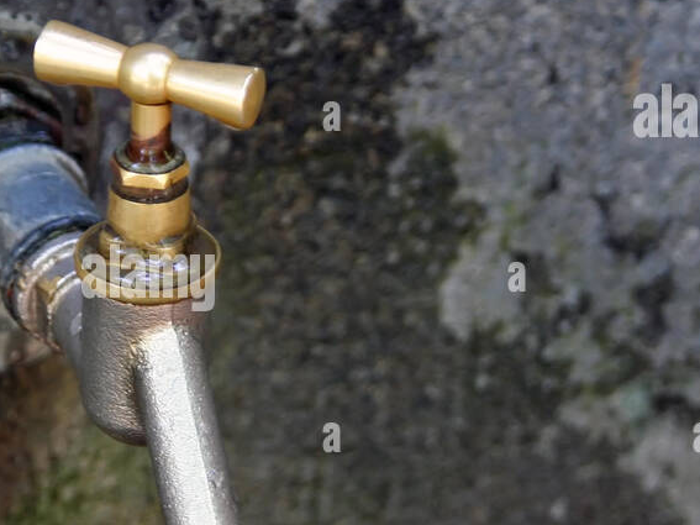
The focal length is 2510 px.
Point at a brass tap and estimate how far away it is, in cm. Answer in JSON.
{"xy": [148, 158], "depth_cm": 57.0}
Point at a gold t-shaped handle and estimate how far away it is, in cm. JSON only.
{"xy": [148, 77], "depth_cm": 56.0}
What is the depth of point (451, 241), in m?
0.734
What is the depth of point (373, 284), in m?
0.733
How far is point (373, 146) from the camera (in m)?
0.714
